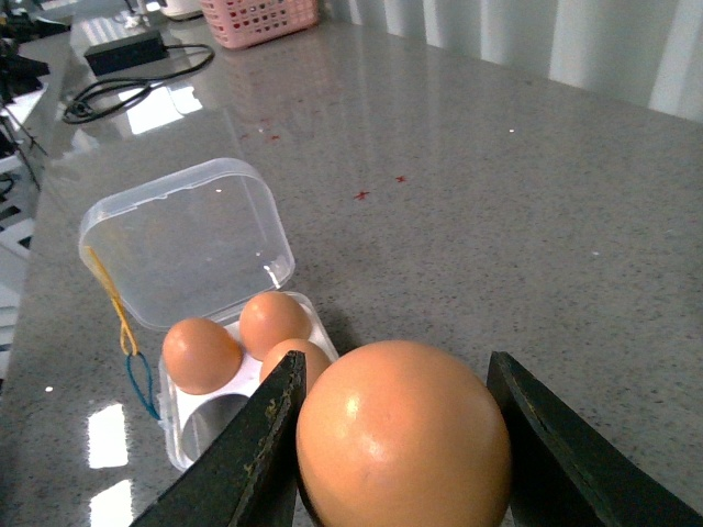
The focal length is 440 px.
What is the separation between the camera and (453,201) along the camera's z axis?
0.41 meters

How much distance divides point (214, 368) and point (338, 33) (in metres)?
1.00

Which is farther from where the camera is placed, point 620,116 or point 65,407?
point 620,116

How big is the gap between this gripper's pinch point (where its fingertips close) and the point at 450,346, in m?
0.20

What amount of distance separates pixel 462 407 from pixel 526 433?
1.3cm

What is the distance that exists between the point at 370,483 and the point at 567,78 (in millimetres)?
652

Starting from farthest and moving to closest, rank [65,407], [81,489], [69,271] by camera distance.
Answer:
1. [69,271]
2. [65,407]
3. [81,489]

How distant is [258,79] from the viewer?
86.3 centimetres

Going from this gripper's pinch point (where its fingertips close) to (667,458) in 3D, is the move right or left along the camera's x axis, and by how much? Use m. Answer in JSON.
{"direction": "right", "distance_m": 0.146}

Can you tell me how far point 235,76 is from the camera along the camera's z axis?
0.91 metres

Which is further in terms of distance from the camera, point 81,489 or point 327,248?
point 327,248

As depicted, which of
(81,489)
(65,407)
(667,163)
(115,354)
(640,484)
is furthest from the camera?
(667,163)

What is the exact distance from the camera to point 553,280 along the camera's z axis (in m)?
0.31

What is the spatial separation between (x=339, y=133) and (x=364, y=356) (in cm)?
53.8

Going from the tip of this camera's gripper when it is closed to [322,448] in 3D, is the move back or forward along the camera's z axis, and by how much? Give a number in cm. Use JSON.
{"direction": "back", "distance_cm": 2.5}

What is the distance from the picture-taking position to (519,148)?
464 mm

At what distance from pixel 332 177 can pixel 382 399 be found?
0.44 m

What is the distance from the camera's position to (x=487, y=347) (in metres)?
0.28

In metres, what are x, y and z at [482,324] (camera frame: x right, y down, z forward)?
(0.088, 0.038, 0.296)

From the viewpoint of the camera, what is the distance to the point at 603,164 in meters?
0.41

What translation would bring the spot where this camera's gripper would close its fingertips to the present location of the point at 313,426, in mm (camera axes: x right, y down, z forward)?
(-15, 6, -22)

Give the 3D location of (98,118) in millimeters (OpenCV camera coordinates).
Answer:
(-508, -302, 866)

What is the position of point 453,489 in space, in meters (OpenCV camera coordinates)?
(0.016, 0.035, 0.069)

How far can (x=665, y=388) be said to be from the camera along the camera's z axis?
0.782 feet

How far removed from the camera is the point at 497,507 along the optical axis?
0.07m

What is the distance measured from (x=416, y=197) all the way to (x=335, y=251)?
0.10 metres

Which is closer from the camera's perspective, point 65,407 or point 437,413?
point 437,413
